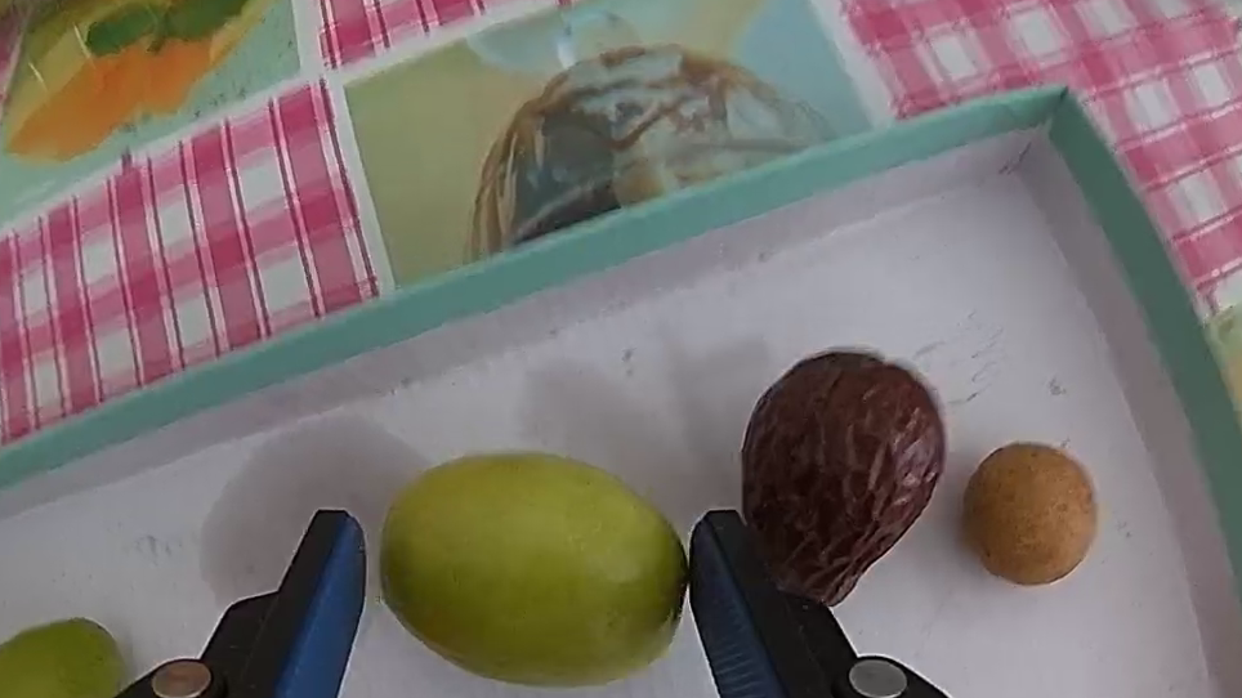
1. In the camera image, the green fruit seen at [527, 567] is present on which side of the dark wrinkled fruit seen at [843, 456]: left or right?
left
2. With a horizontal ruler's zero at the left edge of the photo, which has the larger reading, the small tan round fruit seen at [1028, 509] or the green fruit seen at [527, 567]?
the small tan round fruit
